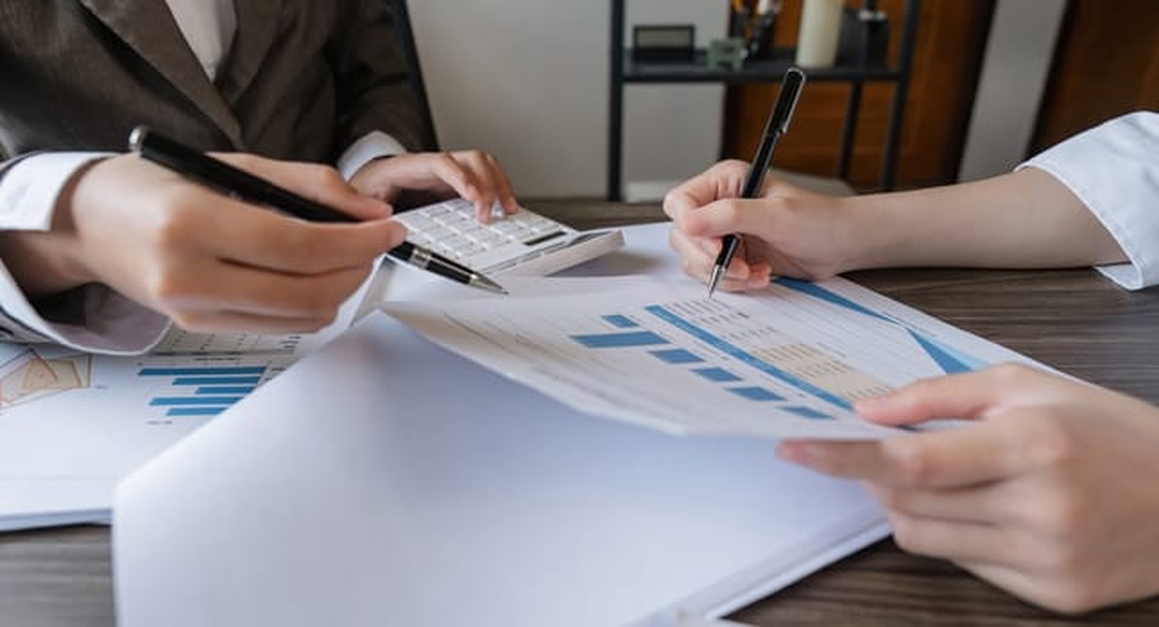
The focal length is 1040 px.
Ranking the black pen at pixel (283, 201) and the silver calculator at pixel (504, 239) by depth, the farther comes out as the silver calculator.
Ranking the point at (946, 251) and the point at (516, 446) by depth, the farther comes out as the point at (946, 251).
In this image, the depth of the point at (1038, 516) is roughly 29.4cm.
